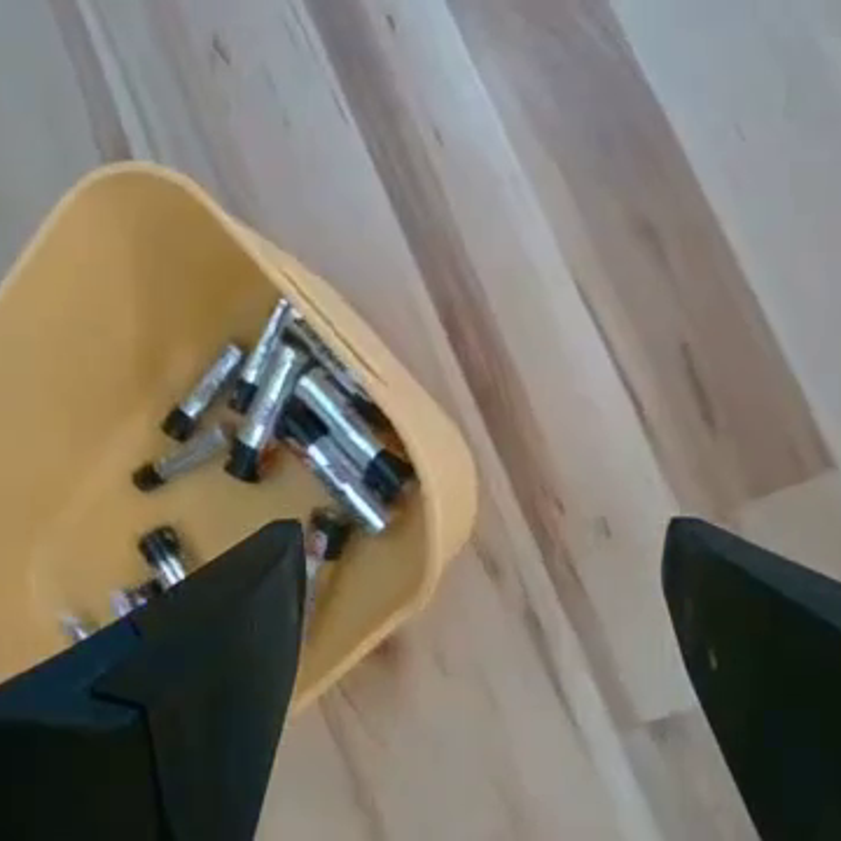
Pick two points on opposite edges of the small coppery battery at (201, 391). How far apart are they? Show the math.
Real size ≈ 4.0 cm
Edges: (172, 435), (234, 344)
Size in pixels = √((234 − 172)² + (435 − 344)²) = 110 px
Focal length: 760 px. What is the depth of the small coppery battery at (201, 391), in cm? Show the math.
Distance from the camera = focal length × real size ÷ size in pixels = 760 × 4.0 ÷ 110 = 27.6 cm
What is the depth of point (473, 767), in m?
0.242
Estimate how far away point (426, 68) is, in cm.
24.8
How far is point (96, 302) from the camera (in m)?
0.230
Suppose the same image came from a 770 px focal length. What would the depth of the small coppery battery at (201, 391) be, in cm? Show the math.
Distance from the camera = focal length × real size ÷ size in pixels = 770 × 4.0 ÷ 110 = 28.0 cm
